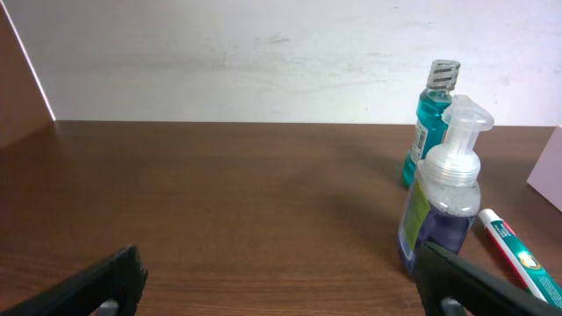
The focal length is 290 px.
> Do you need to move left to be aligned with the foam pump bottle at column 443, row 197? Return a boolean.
false
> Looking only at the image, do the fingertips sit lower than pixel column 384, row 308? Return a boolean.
false
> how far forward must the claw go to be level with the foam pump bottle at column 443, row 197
4.9 inches
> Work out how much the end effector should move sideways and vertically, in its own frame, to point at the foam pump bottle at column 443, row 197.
right by 5.3 inches and down by 2.4 inches
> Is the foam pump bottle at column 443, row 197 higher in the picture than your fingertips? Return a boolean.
true
